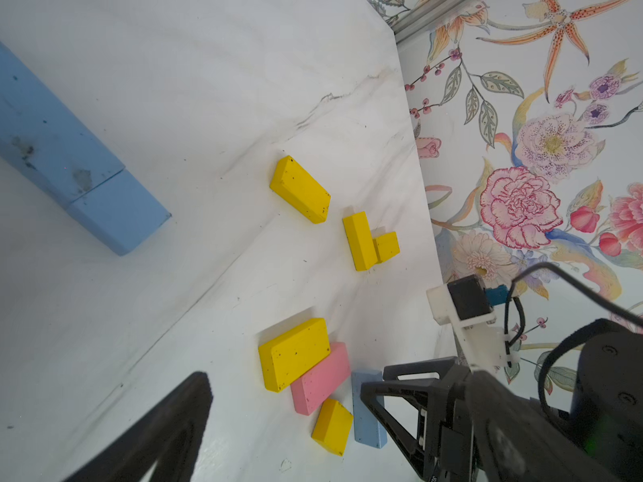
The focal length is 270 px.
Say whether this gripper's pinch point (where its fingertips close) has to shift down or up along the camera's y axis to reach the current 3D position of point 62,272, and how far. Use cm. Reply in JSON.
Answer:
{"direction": "up", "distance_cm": 3.5}

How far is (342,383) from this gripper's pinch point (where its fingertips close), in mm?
190

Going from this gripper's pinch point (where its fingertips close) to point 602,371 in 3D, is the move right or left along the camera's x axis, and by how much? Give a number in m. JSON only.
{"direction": "right", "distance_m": 0.142}

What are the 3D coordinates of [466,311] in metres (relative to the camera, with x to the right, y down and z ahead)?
(0.114, 0.051, 0.206)

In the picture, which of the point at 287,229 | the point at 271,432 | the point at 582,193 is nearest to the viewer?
the point at 271,432

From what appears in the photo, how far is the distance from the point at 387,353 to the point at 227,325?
22.3cm

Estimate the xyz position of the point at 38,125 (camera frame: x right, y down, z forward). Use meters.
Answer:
(-0.120, -0.046, 0.124)

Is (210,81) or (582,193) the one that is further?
(582,193)

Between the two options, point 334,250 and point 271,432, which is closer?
point 271,432

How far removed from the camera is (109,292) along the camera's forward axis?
14.6 centimetres

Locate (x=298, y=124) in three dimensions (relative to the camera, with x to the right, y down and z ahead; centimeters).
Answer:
(-2.2, -11.1, 27.6)

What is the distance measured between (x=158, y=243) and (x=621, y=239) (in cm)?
65.7

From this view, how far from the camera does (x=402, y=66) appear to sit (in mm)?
625

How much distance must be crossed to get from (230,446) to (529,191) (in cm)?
59.9

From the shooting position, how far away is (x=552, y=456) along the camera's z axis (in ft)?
0.191

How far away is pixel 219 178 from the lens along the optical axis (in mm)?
200

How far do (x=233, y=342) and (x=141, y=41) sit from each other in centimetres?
18.9

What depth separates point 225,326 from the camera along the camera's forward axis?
18.8 cm

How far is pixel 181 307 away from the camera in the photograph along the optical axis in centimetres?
16.9

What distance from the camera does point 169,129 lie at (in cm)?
17.9

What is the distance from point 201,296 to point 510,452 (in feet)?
0.552

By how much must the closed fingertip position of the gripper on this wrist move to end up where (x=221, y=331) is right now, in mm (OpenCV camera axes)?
(-72, 7, 89)

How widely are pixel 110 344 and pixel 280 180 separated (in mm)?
145

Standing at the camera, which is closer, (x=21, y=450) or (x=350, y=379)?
(x=21, y=450)

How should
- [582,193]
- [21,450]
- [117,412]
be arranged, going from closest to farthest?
1. [21,450]
2. [117,412]
3. [582,193]

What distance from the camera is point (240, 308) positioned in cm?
19.8

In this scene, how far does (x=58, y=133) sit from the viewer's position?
128 millimetres
